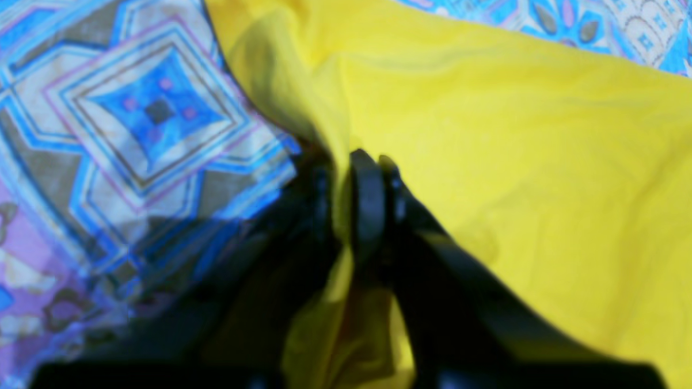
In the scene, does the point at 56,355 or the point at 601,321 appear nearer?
the point at 56,355

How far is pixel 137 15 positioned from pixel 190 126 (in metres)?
0.04

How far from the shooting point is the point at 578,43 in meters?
0.16

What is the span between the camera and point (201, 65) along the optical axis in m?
0.12

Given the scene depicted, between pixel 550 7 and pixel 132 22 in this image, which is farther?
pixel 550 7

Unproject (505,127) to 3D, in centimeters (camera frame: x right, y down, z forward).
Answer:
(7.1, -3.0, 13.8)

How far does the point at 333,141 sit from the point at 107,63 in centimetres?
8.2

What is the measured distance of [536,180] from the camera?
0.449 ft

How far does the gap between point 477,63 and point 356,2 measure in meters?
0.06

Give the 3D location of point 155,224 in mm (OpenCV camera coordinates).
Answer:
(-63, 10, 106)

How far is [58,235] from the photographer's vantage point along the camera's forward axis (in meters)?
0.10

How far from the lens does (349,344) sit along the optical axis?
107 millimetres

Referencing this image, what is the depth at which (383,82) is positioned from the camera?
0.413 ft

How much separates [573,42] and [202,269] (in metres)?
0.20

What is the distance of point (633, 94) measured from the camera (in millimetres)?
156

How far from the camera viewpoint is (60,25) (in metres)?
0.11

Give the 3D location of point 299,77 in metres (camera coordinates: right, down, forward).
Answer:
(-0.016, -0.040, 0.109)

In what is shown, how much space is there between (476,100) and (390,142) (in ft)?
0.15

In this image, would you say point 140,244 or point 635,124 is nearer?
point 140,244

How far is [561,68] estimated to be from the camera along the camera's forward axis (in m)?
0.15

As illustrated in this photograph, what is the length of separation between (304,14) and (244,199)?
7.5 centimetres
